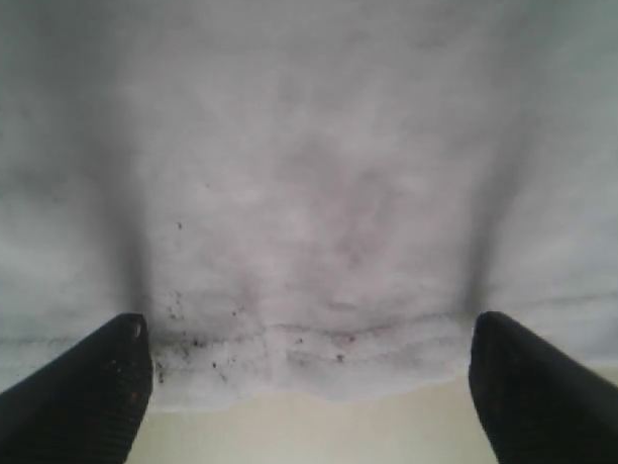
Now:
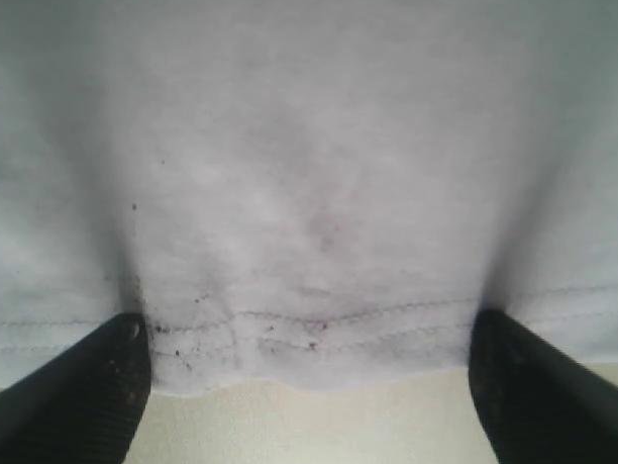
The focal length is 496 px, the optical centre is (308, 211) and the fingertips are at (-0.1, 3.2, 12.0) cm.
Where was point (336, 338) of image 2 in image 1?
[362, 350]
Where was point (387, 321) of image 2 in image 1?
[407, 333]
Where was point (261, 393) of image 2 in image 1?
[288, 406]
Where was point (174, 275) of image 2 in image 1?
[213, 290]
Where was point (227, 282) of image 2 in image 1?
[262, 296]
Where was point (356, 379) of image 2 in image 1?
[380, 389]
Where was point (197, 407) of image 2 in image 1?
[229, 421]
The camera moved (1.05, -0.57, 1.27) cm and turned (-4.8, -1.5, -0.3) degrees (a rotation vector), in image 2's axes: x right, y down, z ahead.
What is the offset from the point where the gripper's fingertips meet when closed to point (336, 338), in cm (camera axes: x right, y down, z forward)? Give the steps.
Match in image 1: (362, 350)
Lens distortion: small
Corrected for the turn = (362, 350) rotated by (4.8, 1.5, 0.3) degrees = (373, 307)
Parallax in x = 373 - 336 = 37 px
Pixels from centre = 373 - 308 = 65 px
Depth = (focal length * move right - pixels from centre * move ahead) / parallax = (496 * 1.05 - 65 * 1.27) / 37 = (520.8 - 82.55) / 37 = 438.25 / 37 = 11.8 cm
Right of the camera = (x - centre x) * depth / focal length = (336 - 308) * 11.8 / 496 = 0.7 cm
Down from the camera = (y - centre y) * depth / focal length = (338 - 211) * 11.8 / 496 = 3.0 cm
Offset = (right, down, depth) - fingertips = (0.7, 3.0, 11.8) - (-0.1, 3.2, 12.0) = (0.8, -0.2, -0.2) cm
Would closing now pinch that exact spot? yes
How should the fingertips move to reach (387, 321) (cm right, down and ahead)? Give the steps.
Match in image 1: (407, 333)
Lens distortion: small
Corrected for the turn = (407, 333) rotated by (4.8, 1.5, 0.3) degrees = (418, 291)
Parallax in x = 418 - 387 = 31 px
Pixels from centre = 418 - 308 = 110 px
Depth = (focal length * move right - pixels from centre * move ahead) / parallax = (496 * 1.05 - 110 * 1.27) / 31 = (520.8 - 139.7) / 31 = 381.1 / 31 = 12.3 cm
Right of the camera = (x - centre x) * depth / focal length = (387 - 308) * 12.3 / 496 = 2.0 cm
Down from the camera = (y - centre y) * depth / focal length = (321 - 211) * 12.3 / 496 = 2.7 cm
Offset = (right, down, depth) - fingertips = (2.0, 2.7, 12.3) - (-0.1, 3.2, 12.0) = (2.1, -0.5, 0.3) cm
Would closing now pinch that exact spot? yes
